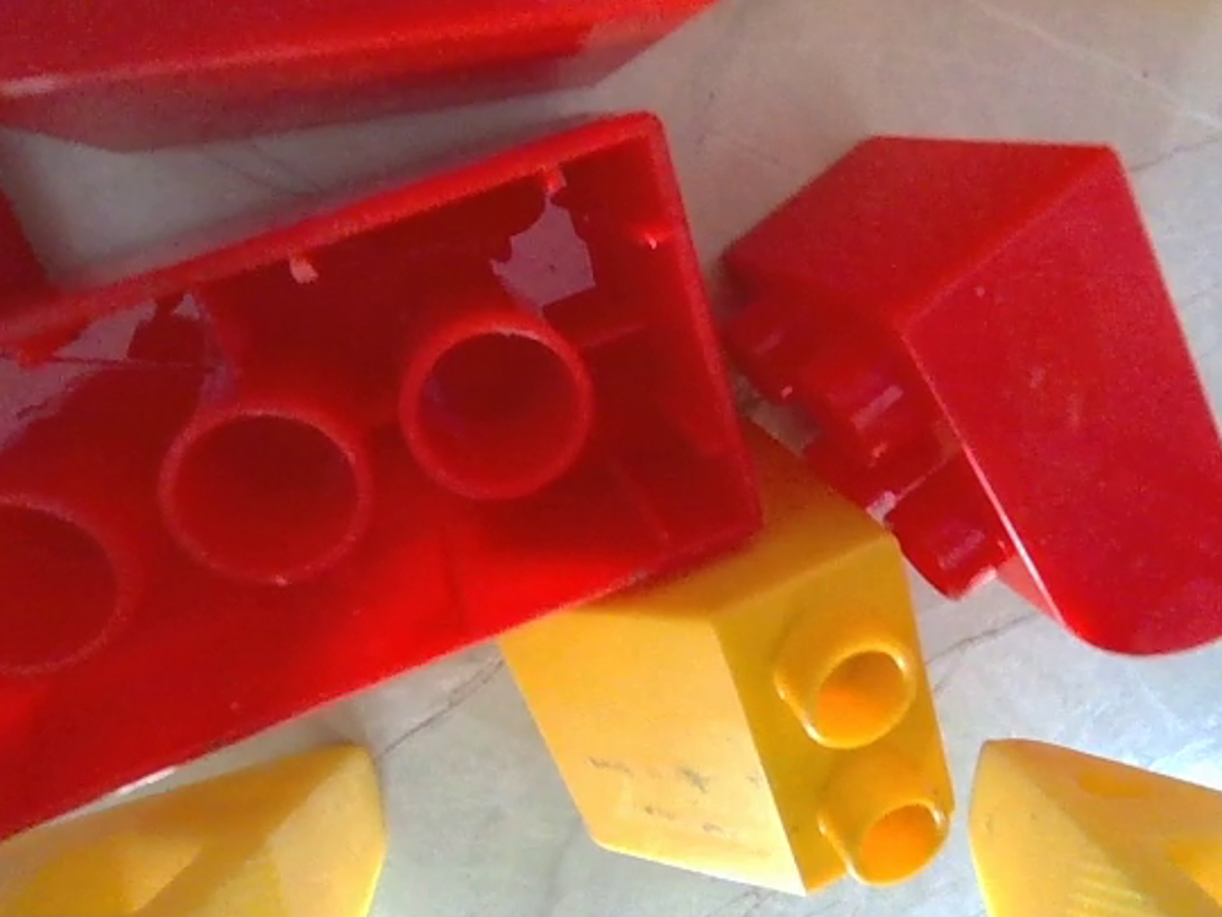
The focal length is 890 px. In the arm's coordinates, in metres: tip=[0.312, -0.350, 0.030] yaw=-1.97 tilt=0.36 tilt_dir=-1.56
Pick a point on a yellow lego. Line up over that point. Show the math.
Yellow lego: pixel (738, 709)
Spot straight below the gripper: (675, 787)
Error right in the picture ≈ -0.002 m
Error up in the picture ≈ 0.023 m
Picture right, in the arm's axes = (cos(yaw), sin(yaw)) = (cos(-1.97), sin(-1.97)) = (-0.389, -0.921)
Picture up, in the arm's axes = (-sin(yaw), cos(yaw)) = (0.921, -0.389)
Move = error right × picture right + error up × picture up = -0.002 × (-0.389, -0.921) + 0.023 × (0.921, -0.389) = (0.022, -0.007) m
Goal = tip + move = (0.312, -0.350) + (0.022, -0.007) = (0.334, -0.357) m
Length of the move = √(0.022² + (-0.007)²) = 0.023 m
Lined up to begin with (within 0.02 m)? 0.023 ≥ 0.02, so no
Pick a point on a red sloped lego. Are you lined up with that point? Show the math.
Red sloped lego: pixel (1021, 381)
Spot straight below the gripper: (675, 787)
Error right in the picture ≈ 0.017 m
Error up in the picture ≈ 0.047 m
Picture right, in the arm's axes = (cos(yaw), sin(yaw)) = (cos(-1.97), sin(-1.97)) = (-0.389, -0.921)
Picture up, in the arm's axes = (-sin(yaw), cos(yaw)) = (0.921, -0.389)
Move = error right × picture right + error up × picture up = 0.017 × (-0.389, -0.921) + 0.047 × (0.921, -0.389) = (0.037, -0.034) m
Goal = tip + move = (0.312, -0.350) + (0.037, -0.034) = (0.349, -0.384) m
Length of the move = √(0.037² + (-0.034)²) = 0.050 m
Lined up (within 0.02 m)? 0.050 ≥ 0.02, so no
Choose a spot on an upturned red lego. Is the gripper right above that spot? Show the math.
Upturned red lego: pixel (365, 449)
Spot straight below the gripper: (675, 787)
Error right in the picture ≈ -0.026 m
Error up in the picture ≈ 0.044 m
Picture right, in the arm's axes = (cos(yaw), sin(yaw)) = (cos(-1.97), sin(-1.97)) = (-0.389, -0.921)
Picture up, in the arm's axes = (-sin(yaw), cos(yaw)) = (0.921, -0.389)
Move = error right × picture right + error up × picture up = -0.026 × (-0.389, -0.921) + 0.044 × (0.921, -0.389) = (0.051, 0.007) m
Goal = tip + move = (0.312, -0.350) + (0.051, 0.007) = (0.363, -0.343) m
Length of the move = √(0.051² + 0.007²) = 0.051 m
Lined up (within 0.02 m)? 0.051 ≥ 0.02, so no
